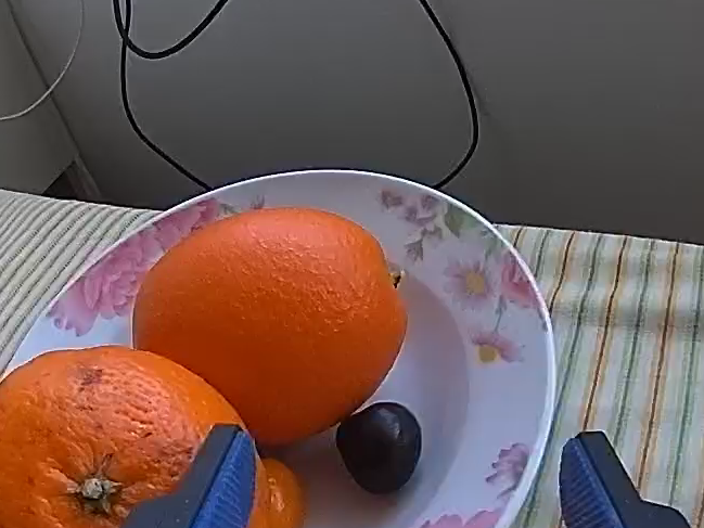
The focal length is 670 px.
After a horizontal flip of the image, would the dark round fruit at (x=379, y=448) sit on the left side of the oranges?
yes
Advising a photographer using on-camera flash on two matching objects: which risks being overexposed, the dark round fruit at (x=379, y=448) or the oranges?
the oranges
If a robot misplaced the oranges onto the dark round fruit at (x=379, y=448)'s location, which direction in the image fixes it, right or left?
left
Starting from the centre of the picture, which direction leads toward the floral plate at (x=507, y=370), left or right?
right
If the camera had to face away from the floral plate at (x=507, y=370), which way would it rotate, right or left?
left
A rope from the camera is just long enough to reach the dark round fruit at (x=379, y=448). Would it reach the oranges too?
yes
